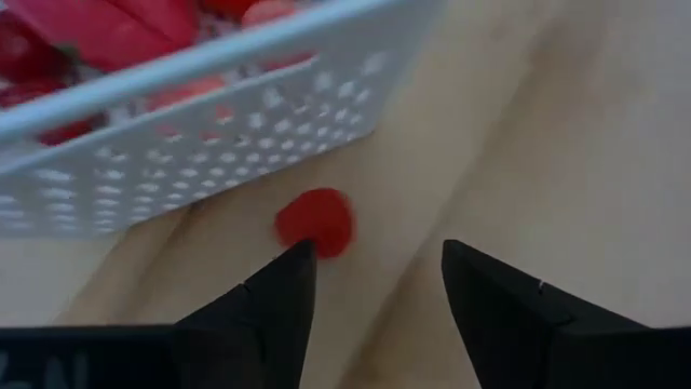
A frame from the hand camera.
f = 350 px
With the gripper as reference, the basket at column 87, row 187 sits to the left.
